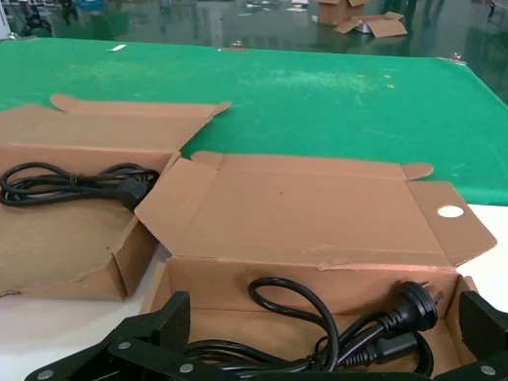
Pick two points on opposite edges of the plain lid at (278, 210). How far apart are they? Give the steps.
Actual size ~ 31.9 cm
Endpoints: (142, 203), (479, 221)
Size in pixels = sqrt((479 - 142)**2 + (221 - 203)**2) = 337 px
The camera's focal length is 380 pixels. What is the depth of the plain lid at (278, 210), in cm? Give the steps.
Distance from the camera = focal length * actual size / size in pixels = 380 * 31.9 / 337 = 36.0 cm
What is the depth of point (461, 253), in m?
0.329
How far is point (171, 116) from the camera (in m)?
0.614
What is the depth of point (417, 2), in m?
4.865
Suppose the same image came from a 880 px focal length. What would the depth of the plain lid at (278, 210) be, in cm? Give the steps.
Distance from the camera = focal length * actual size / size in pixels = 880 * 31.9 / 337 = 83.3 cm
